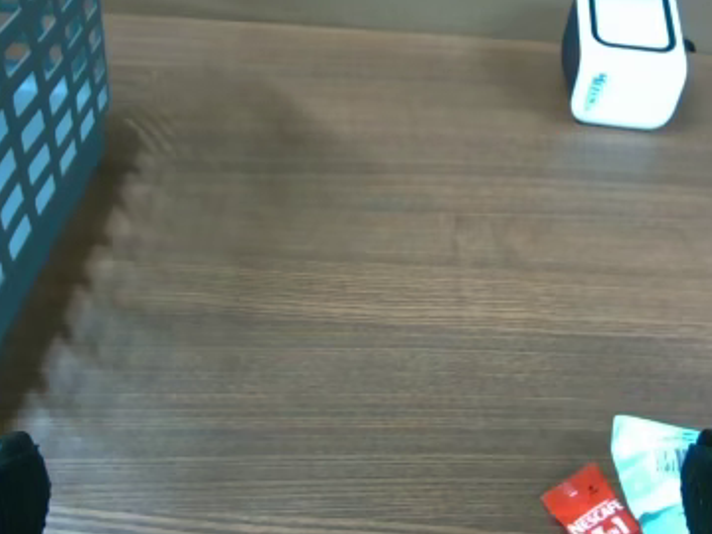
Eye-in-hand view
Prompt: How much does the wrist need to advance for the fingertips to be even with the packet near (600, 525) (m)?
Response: Roughly 0.140 metres

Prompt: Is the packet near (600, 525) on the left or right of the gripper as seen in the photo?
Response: Right

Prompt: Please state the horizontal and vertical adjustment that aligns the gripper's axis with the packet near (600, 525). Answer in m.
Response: Right: 0.110 metres, down: 0.181 metres

